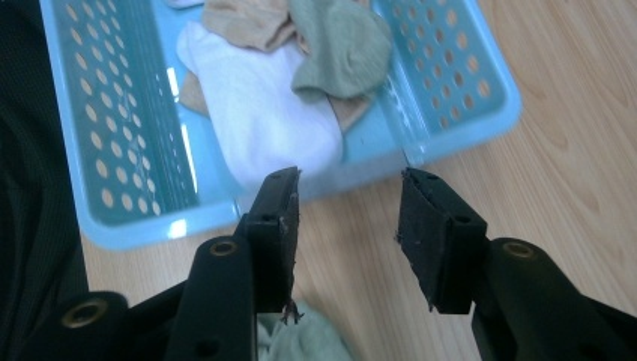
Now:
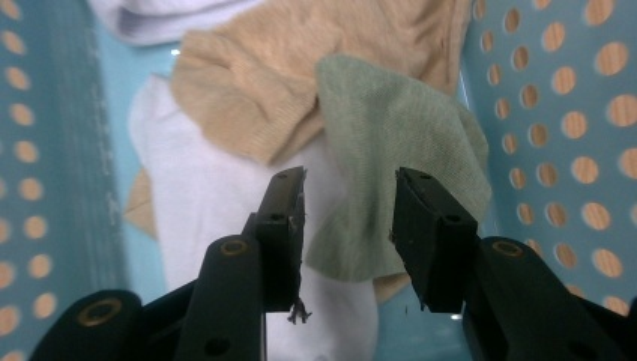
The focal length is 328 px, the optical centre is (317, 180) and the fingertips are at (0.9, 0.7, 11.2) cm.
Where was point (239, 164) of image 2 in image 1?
[247, 52]
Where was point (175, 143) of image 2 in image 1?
[208, 48]
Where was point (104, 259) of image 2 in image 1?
[167, 130]
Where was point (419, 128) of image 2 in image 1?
[347, 18]
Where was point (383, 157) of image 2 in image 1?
[329, 36]
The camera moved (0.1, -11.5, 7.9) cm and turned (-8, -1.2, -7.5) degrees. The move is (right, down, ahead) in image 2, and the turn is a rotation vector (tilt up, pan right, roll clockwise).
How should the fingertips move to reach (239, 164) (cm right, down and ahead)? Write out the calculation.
Same point in image 1: (247, 52)
Lens distortion: small
With the camera's turn undone = (247, 52) rotated by (8, 1.2, 7.5) degrees = (271, -12)
Disparity in y = -12 - 164 = -176 px
Pixels from centre = -12 - 180 = -192 px
Depth = (focal length * move down - pixels from centre * move ahead) / disparity = (328 * (-11.5) - (-192) * 7.9) / (-176) = (-3772 - (-1516.8)) / (-176) = -2255.2 / (-176) = 12.8 cm
Right of the camera = (x - centre x) * depth / focal length = (239 - 317) * 12.8 / 328 = -3.0 cm
Down from the camera = (y - centre y) * depth / focal length = (164 - 180) * 12.8 / 328 = -0.6 cm
From the fingertips = (right, down, depth) - fingertips = (-3.0, -0.6, 12.8) - (0.9, 0.7, 11.2) = (-3.9, -1.3, 1.6) cm
Between the fingers? no
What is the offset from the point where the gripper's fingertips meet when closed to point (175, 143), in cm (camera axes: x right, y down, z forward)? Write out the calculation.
Same point in image 1: (208, 48)
Lens distortion: small
With the camera's turn undone = (208, 48) rotated by (8, 1.2, 7.5) degrees = (230, -22)
Disparity in y = -22 - 143 = -165 px
Pixels from centre = -22 - 180 = -202 px
Depth = (focal length * move down - pixels from centre * move ahead) / disparity = (328 * (-11.5) - (-202) * 7.9) / (-165) = (-3772 - (-1595.8)) / (-165) = -2176.2 / (-165) = 13.2 cm
Right of the camera = (x - centre x) * depth / focal length = (175 - 317) * 13.2 / 328 = -5.7 cm
Down from the camera = (y - centre y) * depth / focal length = (143 - 180) * 13.2 / 328 = -1.5 cm
From the fingertips = (right, down, depth) - fingertips = (-5.7, -1.5, 13.2) - (0.9, 0.7, 11.2) = (-6.6, -2.2, 2.0) cm
Between the fingers? no
